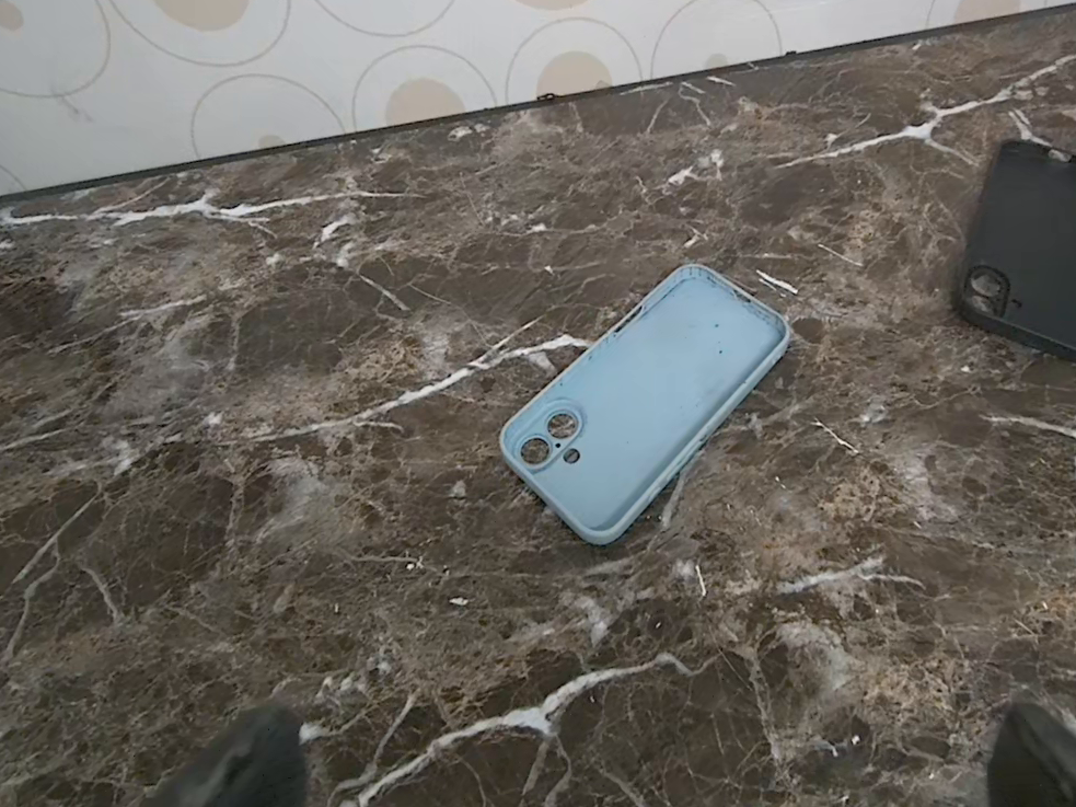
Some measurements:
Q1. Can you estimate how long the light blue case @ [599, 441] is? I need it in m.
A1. about 0.15 meters

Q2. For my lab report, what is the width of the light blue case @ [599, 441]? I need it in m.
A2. about 0.08 meters

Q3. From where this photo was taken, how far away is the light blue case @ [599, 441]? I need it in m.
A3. about 0.35 meters

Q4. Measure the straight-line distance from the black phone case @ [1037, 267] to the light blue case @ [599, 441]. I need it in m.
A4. about 0.26 meters

